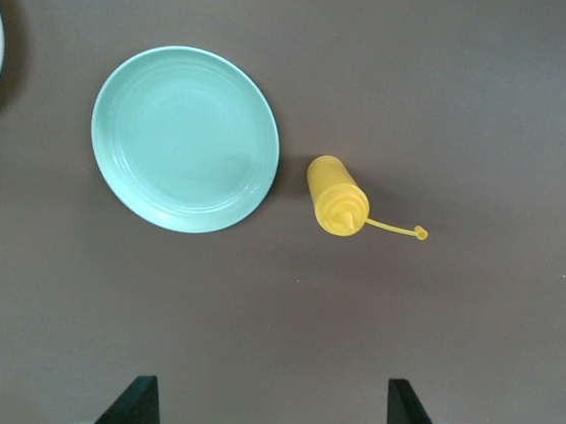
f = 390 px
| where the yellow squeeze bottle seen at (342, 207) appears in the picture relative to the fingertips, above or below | above |
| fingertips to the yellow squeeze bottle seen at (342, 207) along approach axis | 18 cm |
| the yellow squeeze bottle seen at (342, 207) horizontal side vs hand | right |
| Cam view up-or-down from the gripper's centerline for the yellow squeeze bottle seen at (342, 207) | up |
